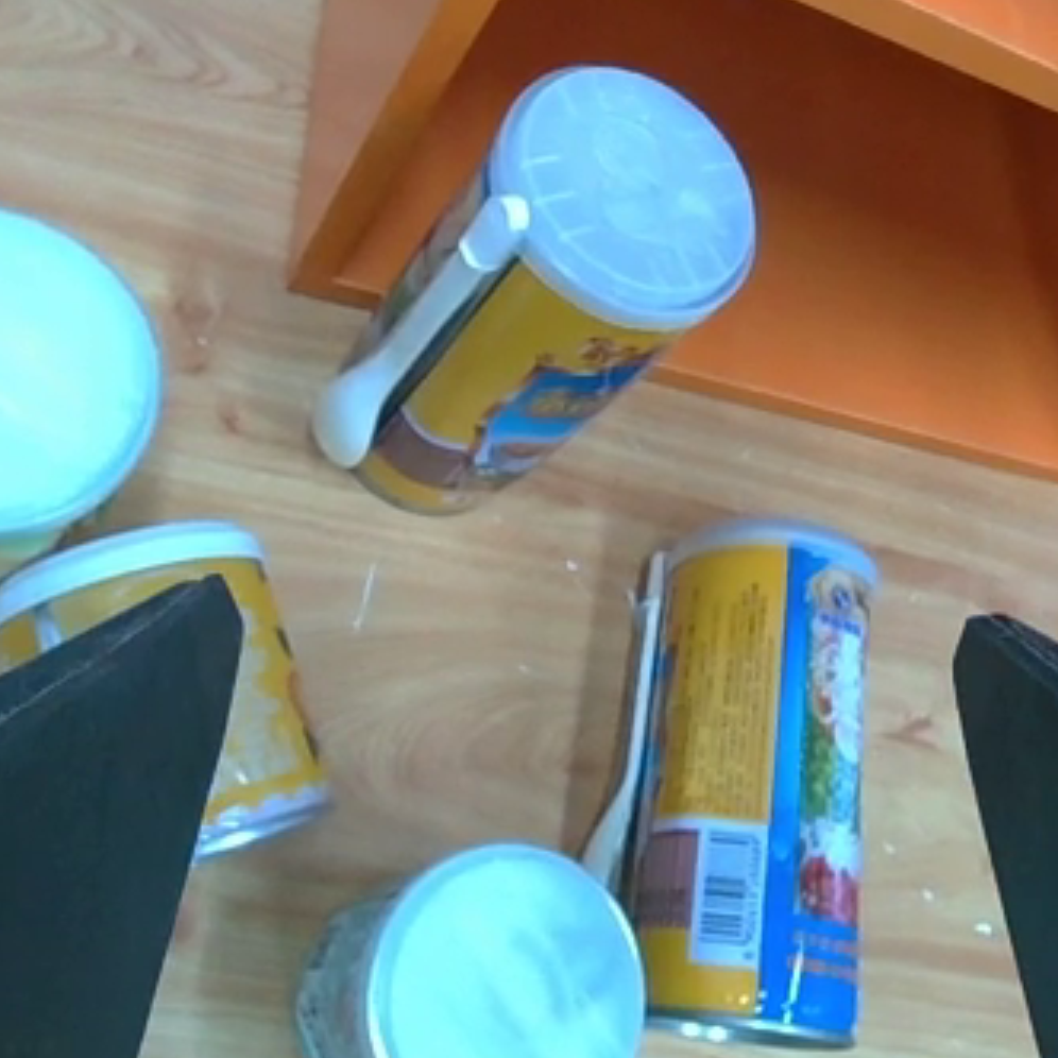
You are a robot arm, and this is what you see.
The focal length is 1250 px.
The white spoon at pixel (345, 412) is how far from the small can at pixel (744, 868)? -> 0.164 meters
To pick up the small can at pixel (744, 868), how wide is it across? -> 0.061 meters
Need the small can at pixel (744, 868)'s length. -> 0.143 meters
